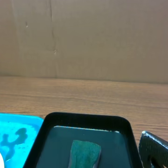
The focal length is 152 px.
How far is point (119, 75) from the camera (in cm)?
59.7
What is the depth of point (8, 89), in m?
0.58
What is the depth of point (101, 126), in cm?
35.5
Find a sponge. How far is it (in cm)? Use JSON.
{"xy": [84, 152], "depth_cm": 26.9}
